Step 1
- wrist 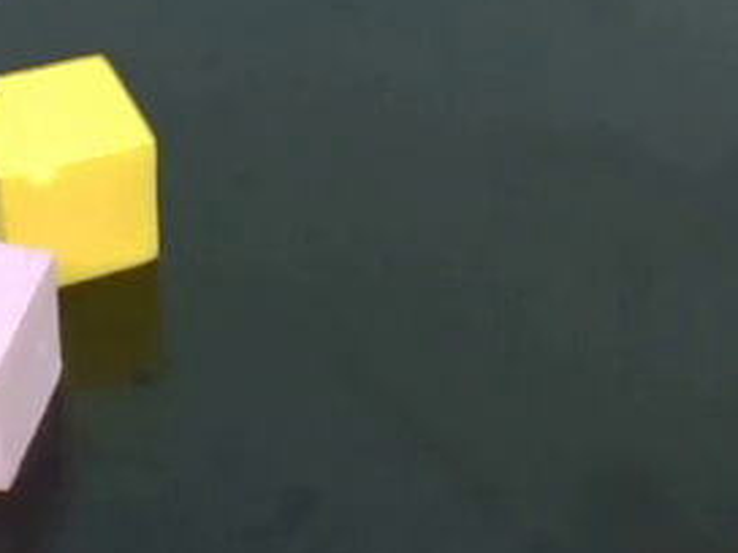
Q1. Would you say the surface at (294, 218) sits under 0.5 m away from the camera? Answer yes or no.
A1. Yes

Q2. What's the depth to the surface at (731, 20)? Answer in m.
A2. 0.353 m

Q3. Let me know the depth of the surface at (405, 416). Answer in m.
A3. 0.261 m

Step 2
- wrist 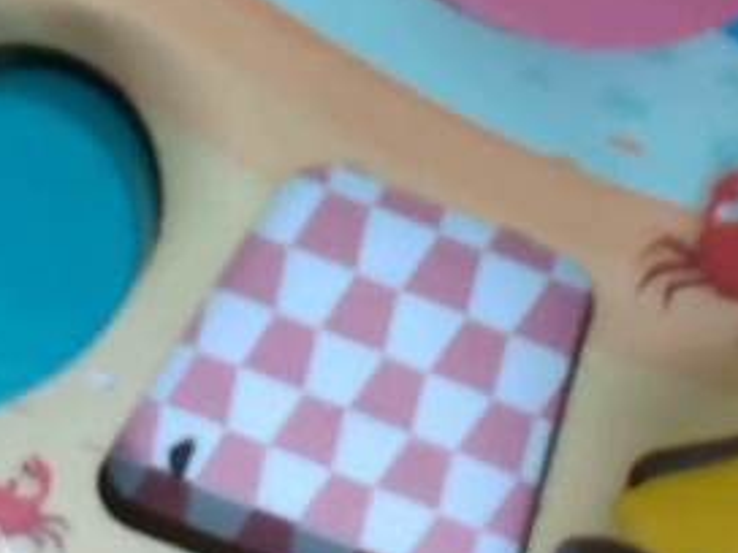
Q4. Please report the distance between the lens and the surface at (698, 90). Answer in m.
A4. 0.092 m

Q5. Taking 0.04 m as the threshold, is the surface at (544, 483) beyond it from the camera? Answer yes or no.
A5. Yes

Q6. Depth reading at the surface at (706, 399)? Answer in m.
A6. 0.099 m

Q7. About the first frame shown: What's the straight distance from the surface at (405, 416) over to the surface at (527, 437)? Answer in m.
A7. 0.019 m

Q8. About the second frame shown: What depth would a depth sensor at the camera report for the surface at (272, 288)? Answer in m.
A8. 0.100 m

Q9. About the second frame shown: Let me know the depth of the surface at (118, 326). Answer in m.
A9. 0.098 m

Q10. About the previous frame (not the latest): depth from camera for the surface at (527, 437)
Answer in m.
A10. 0.262 m

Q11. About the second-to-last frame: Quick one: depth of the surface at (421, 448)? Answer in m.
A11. 0.257 m

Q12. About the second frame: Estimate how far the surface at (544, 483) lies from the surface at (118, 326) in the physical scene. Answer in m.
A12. 0.028 m

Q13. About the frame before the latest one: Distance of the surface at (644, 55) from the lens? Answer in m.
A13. 0.340 m

